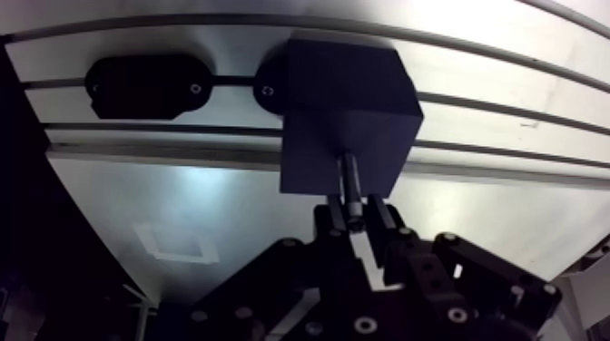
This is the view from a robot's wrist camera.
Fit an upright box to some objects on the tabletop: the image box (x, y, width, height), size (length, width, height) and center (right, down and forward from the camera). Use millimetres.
black plastic bracket: [84, 54, 128, 66], [100, 41, 26], [-116, -61, 226] mm

